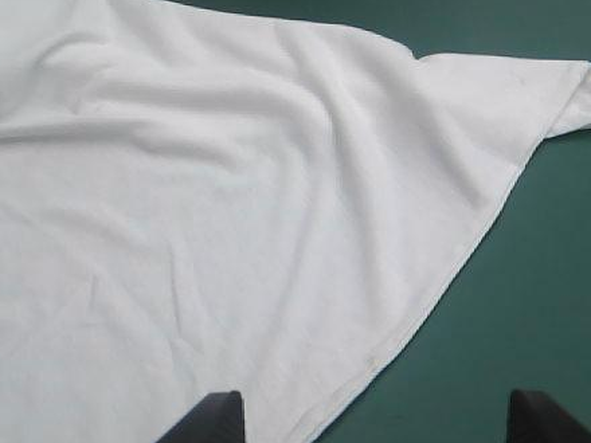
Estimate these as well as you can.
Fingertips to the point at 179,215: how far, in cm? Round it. 32
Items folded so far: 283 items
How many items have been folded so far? 283 items have been folded so far.
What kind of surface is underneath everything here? It is a plain, dark green surface.
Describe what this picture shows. A large piece of white cloth with soft folds and a hemmed edge lies on a dark green surface, with dark gripper tips showing at the bottom of the view.
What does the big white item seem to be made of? Soft woven or knitted fabric
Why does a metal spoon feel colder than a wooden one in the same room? Metal conducts heat away from your hand faster than wood does.
